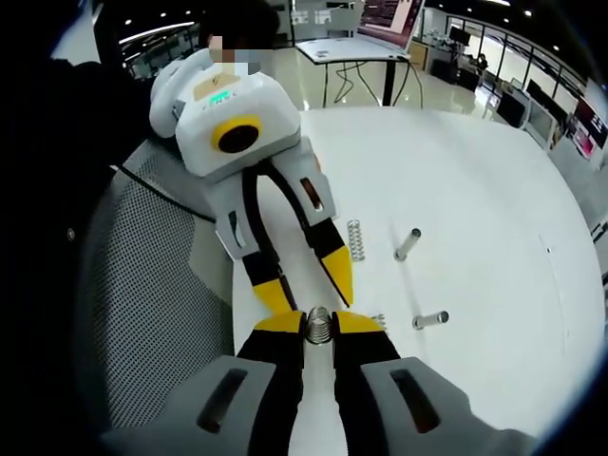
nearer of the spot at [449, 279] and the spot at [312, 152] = spot at [312, 152]
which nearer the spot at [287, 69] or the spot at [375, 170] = spot at [375, 170]
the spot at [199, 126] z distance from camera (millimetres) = 74
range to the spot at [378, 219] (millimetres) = 265
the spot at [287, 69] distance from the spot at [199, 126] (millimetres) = 3496
